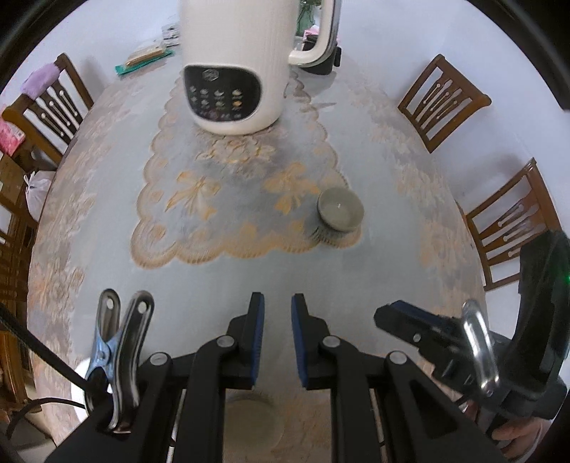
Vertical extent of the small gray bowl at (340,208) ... 27 mm
